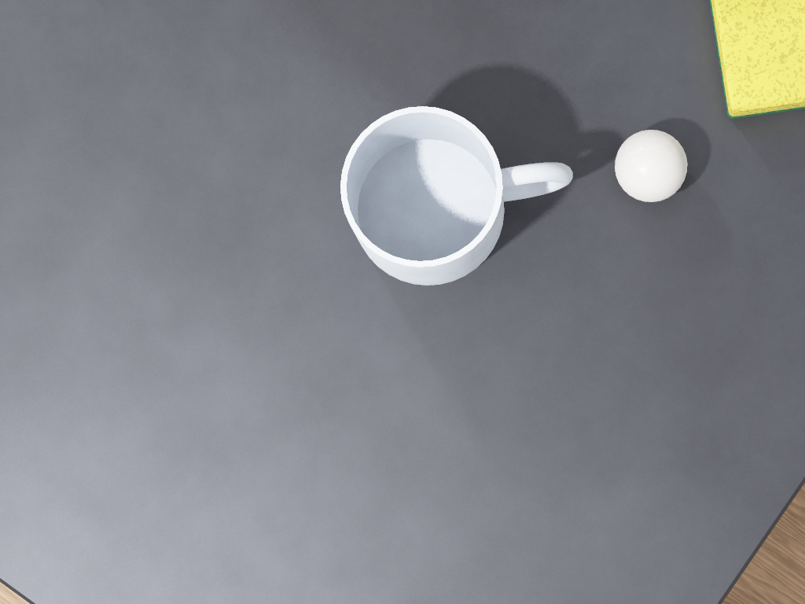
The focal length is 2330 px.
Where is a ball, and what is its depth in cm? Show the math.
Location: (651, 165)
Edges: (615, 165), (686, 165)
Size in pixels = 686 - 615 = 71 px
Physical size ≈ 3.7 cm
Distance from the camera = focal length × physical size / size in pixels = 2330 × 3.7 / 71 = 121.4 cm
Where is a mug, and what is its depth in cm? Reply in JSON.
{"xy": [433, 193], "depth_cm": 124.5}
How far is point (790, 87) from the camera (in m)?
1.220
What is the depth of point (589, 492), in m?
1.228
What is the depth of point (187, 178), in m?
1.258
